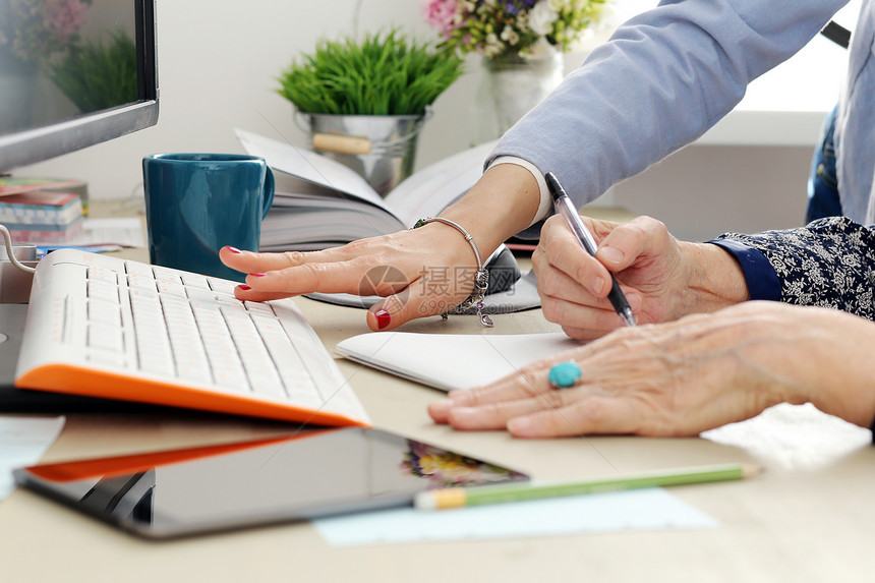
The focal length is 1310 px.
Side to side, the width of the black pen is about 0.9 cm.
